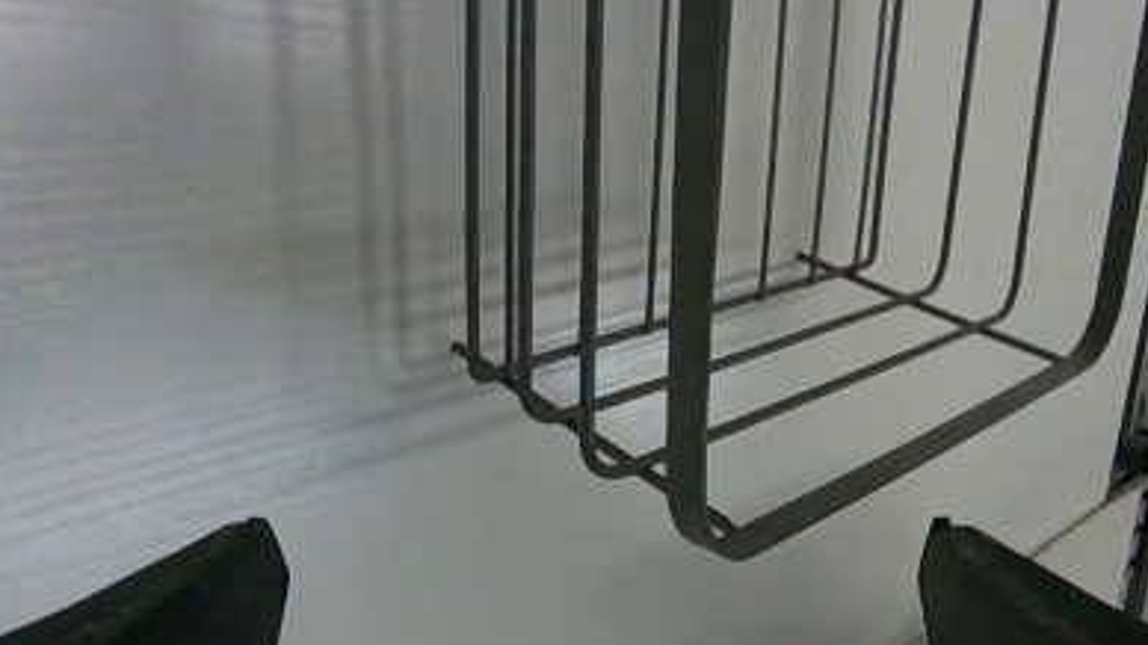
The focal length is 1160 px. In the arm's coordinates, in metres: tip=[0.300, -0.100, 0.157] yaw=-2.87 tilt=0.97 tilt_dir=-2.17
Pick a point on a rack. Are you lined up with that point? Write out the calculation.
Rack: at (599, 323)
Spot straight below the gripper: (62, 339)
Offset right in the picture: about 0.169 m
Offset up in the picture: about -0.029 m
Picture right, in the arm's axes = (cos(yaw), sin(yaw)) = (cos(-2.87), sin(-2.87)) = (-0.963, -0.268)
Picture up, in the arm's axes = (-sin(yaw), cos(yaw)) = (0.268, -0.963)
Move = offset right * picture right + offset up * picture up = 0.169 * (-0.963, -0.268) + (-0.029) * (0.268, -0.963) = (-0.171, -0.017) m
New position = tip + move = (0.300, -0.100) + (-0.171, -0.017) = (0.129, -0.117) m
Length of the move = sqrt((-0.171)^2 + (-0.017)^2) = 0.172 m
Lined up (within 0.02 m)? 0.172 >= 0.02, so no
